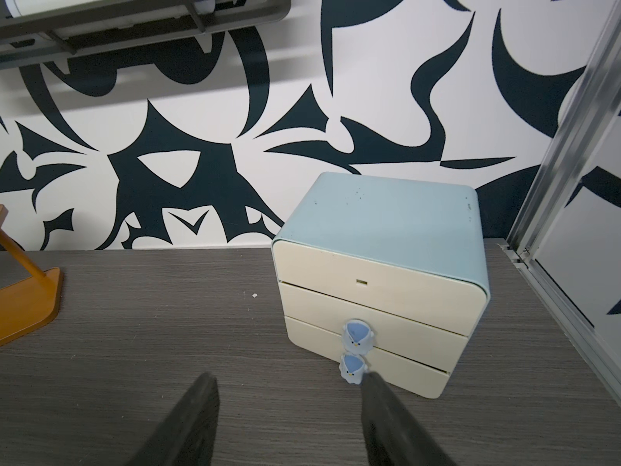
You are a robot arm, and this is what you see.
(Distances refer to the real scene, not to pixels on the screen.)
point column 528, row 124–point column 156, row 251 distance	637 mm
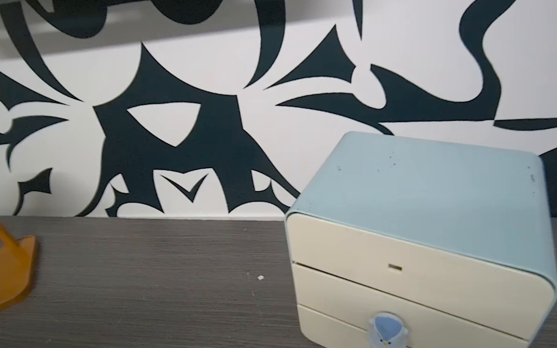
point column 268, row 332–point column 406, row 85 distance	317 mm
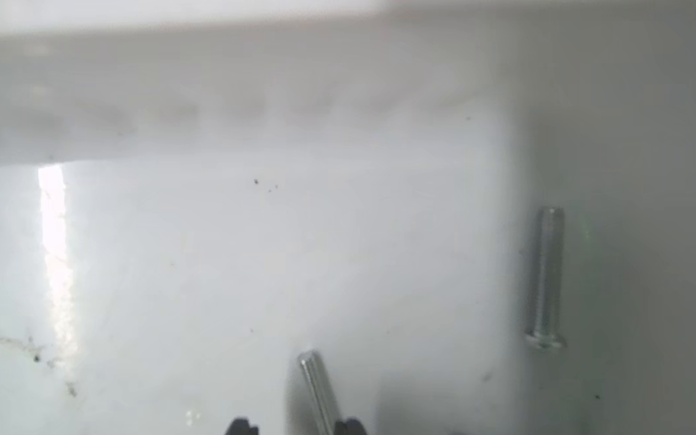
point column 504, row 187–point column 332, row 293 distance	50 mm
